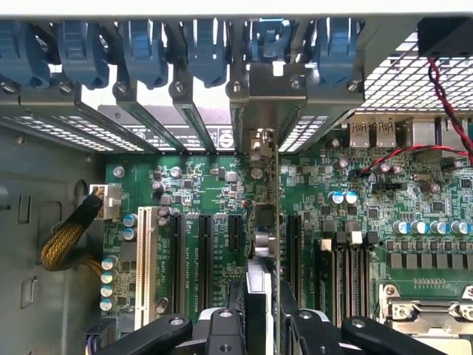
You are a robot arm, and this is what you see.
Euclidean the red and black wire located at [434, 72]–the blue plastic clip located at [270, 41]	5 cm
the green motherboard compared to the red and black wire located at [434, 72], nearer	The red and black wire
